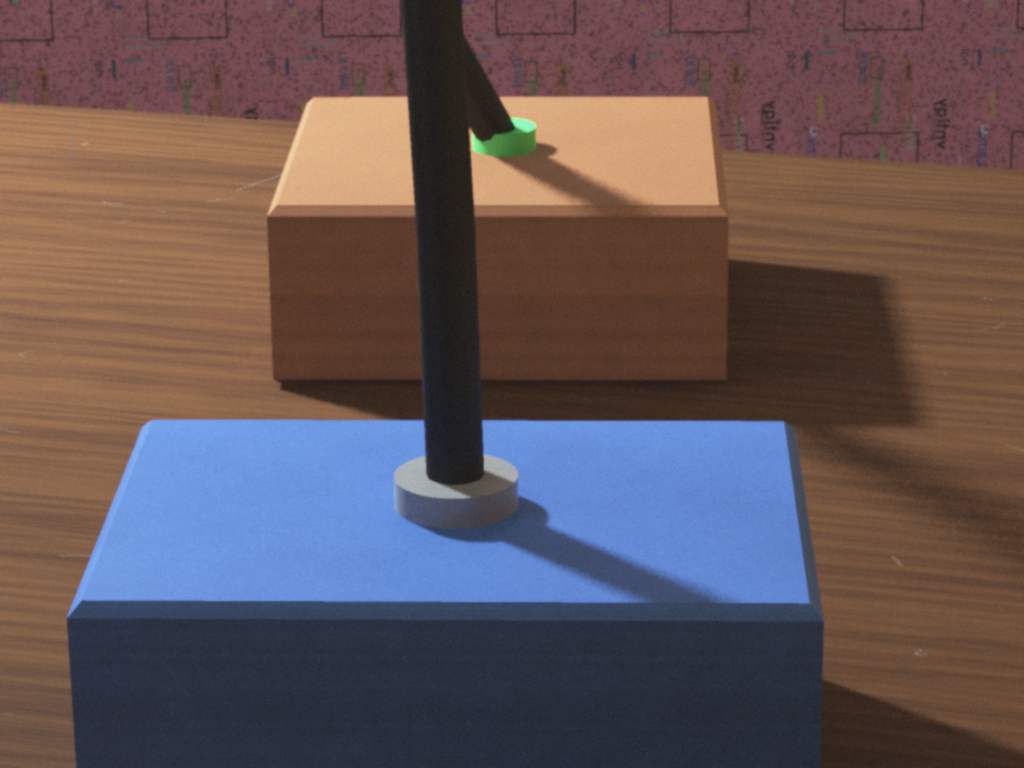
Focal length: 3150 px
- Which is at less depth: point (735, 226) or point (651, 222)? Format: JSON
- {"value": "point (651, 222)"}
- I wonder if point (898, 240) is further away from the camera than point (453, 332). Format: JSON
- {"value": true}
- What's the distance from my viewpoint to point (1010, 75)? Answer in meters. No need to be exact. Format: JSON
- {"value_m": 3.56}
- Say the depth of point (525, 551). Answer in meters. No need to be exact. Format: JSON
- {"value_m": 0.48}
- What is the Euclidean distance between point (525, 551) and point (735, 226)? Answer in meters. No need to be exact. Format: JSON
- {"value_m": 0.32}
